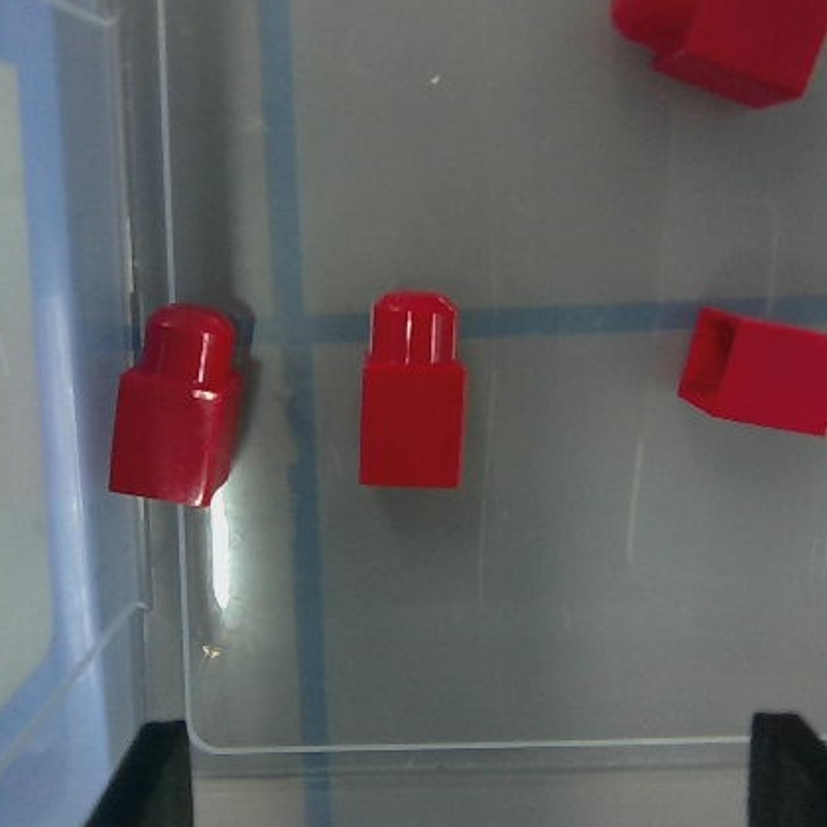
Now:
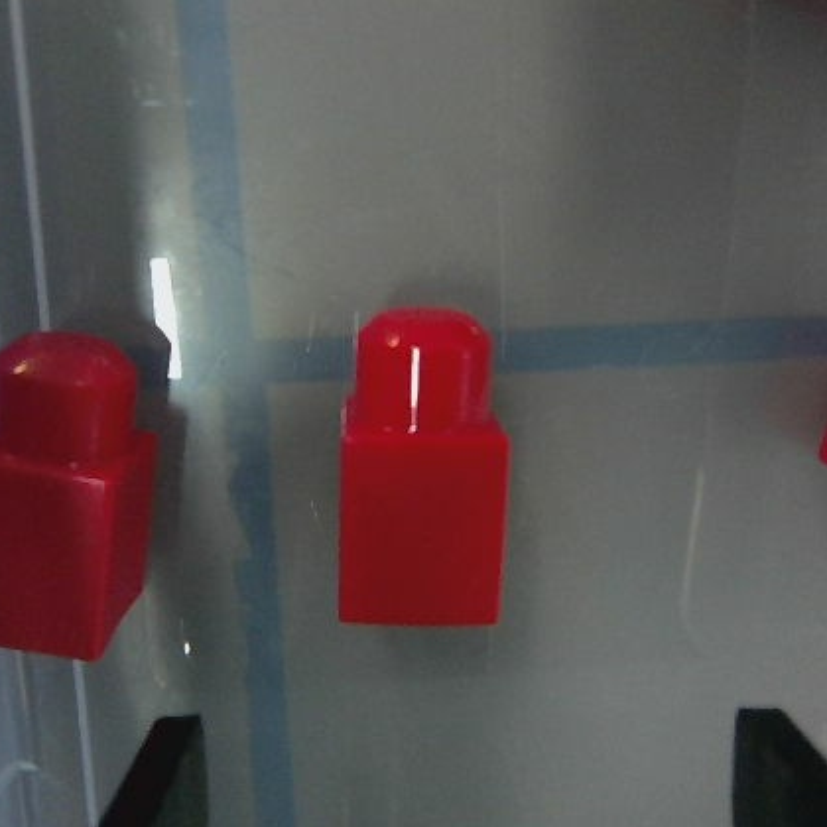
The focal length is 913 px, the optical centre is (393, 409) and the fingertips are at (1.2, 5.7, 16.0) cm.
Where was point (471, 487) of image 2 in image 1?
[443, 398]
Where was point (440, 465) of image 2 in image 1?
[423, 384]
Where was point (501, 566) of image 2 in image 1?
[461, 448]
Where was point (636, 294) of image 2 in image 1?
[556, 286]
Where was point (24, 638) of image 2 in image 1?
[160, 493]
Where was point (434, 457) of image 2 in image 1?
[419, 379]
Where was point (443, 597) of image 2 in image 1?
[425, 468]
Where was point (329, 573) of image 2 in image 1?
[351, 463]
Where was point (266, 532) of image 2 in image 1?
[310, 441]
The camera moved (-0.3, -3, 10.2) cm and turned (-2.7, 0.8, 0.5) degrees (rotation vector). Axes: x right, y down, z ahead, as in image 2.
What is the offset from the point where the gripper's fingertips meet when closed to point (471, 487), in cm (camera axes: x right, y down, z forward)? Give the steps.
Match in image 1: (443, 398)
Lens distortion: small
Corrected for the turn = (443, 398) rotated by (2.7, -0.8, -0.5) degrees = (430, 355)
Parallax in y = 355 - 487 = -132 px
Pixels from centre = 355 - 409 = -54 px
Depth = (focal length * move down - pixels from centre * move ahead) / parallax = (913 * (-3) - (-54) * 10.2) / (-132) = (-2739 - (-550.8)) / (-132) = -2188.2 / (-132) = 16.6 cm
Right of the camera = (x - centre x) * depth / focal length = (471 - 393) * 16.6 / 913 = 1.4 cm
Down from the camera = (y - centre y) * depth / focal length = (487 - 409) * 16.6 / 913 = 1.4 cm
From the fingertips = (right, down, depth) - fingertips = (1.4, 1.4, 16.6) - (1.2, 5.7, 16.0) = (0.2, -4.3, 0.6) cm
Between the fingers? no
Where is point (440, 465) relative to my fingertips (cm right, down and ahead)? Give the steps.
Match in image 1: (423, 384)
Lens distortion: small
Corrected for the turn = (423, 384) rotated by (2.7, -0.8, -0.5) degrees = (410, 341)
Parallax in y = 341 - 465 = -124 px
Pixels from centre = 341 - 409 = -68 px
Depth = (focal length * move down - pixels from centre * move ahead) / parallax = (913 * (-3) - (-68) * 10.2) / (-124) = (-2739 - (-693.6)) / (-124) = -2045.4 / (-124) = 16.5 cm
Right of the camera = (x - centre x) * depth / focal length = (440 - 393) * 16.5 / 913 = 0.8 cm
Down from the camera = (y - centre y) * depth / focal length = (465 - 409) * 16.5 / 913 = 1.0 cm
From the fingertips = (right, down, depth) - fingertips = (0.8, 1.0, 16.5) - (1.2, 5.7, 16.0) = (-0.4, -4.7, 0.5) cm
Between the fingers? no
